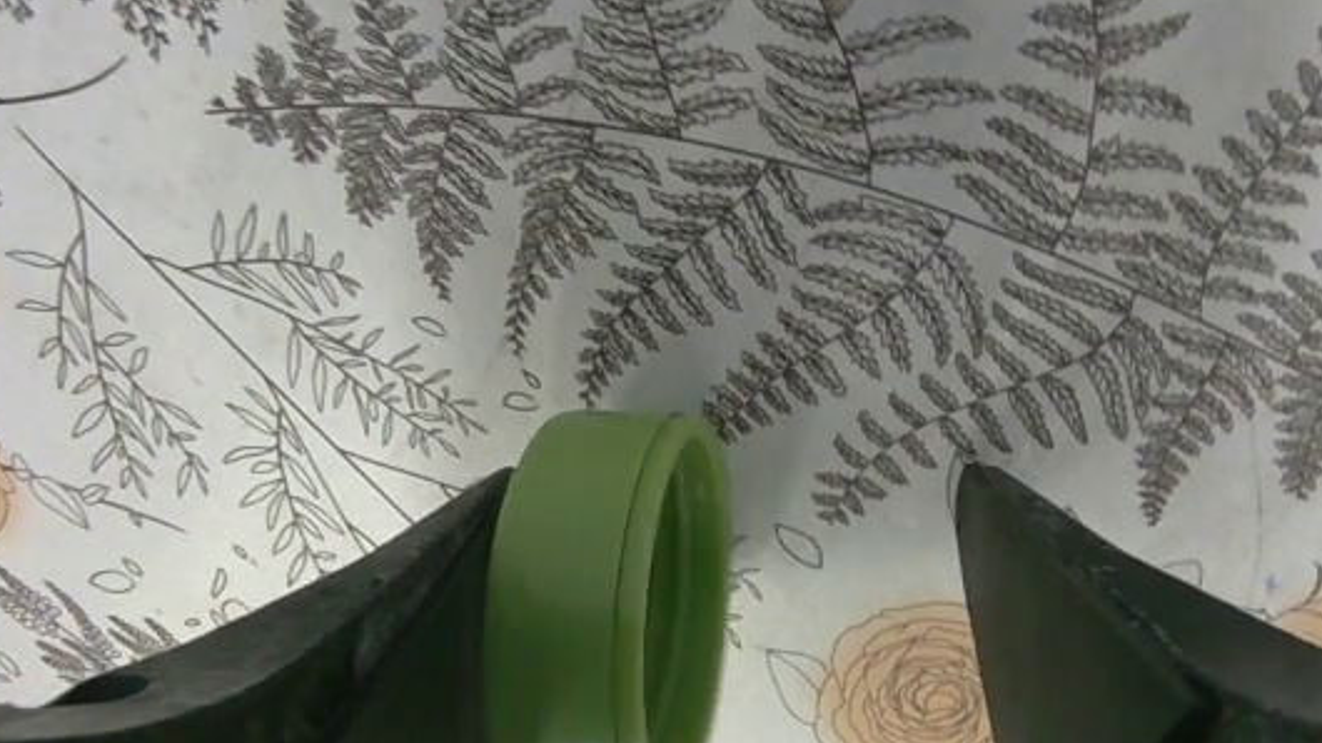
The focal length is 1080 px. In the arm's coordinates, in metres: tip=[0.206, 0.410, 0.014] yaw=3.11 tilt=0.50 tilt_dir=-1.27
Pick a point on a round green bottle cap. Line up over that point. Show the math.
Round green bottle cap: pixel (607, 572)
Going straight down, the gripper lands at: (757, 467)
Gap right in the picture ≈ -0.009 m
Gap up in the picture ≈ 0.008 m (measured parallel to the ground, though from here the point appears below the landing spot)
Picture right, in the arm's axes = (cos(yaw), sin(yaw)) = (cos(3.11), sin(3.11)) = (-1.000, 0.032)
Picture up, in the arm's axes = (-sin(yaw), cos(yaw)) = (-0.032, -1.000)
Move = gap right × picture right + gap up × picture up = -0.009 × (-1.000, 0.032) + 0.008 × (-0.032, -1.000) = (0.009, -0.008) m
Goal = tip + move = (0.206, 0.410) + (0.009, -0.008) = (0.215, 0.402) m
Length of the move = √(0.009² + (-0.008)²) = 0.012 m
Already lined up (within 0.02 m)? 0.012 < 0.02, so yes
